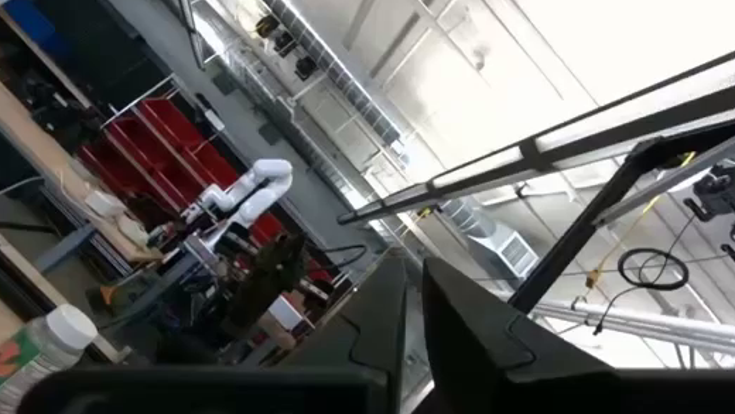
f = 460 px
In this image, the depth of the spot at pixel column 21, row 48 is roughly 11.2ft.
A string stretched from the spot at pixel column 21, row 48 to the spot at pixel column 229, row 17 would measure 6.0ft.
The spot at pixel column 659, row 17 has a depth from the camera of 6.6ft.
Between the spot at pixel column 14, row 276 and the spot at pixel column 127, row 61, the more distant from the lens is the spot at pixel column 127, row 61.
Measured from the camera, the spot at pixel column 229, row 17 is 15.0ft away.
The distance between the lens and the spot at pixel column 619, row 341 is 11.4ft.
distance from the spot at pixel column 127, row 61 to the spot at pixel column 619, row 341 is roughly 15.2ft
Relative to the camera, the spot at pixel column 447, row 140 sits at a depth of 12.7ft.
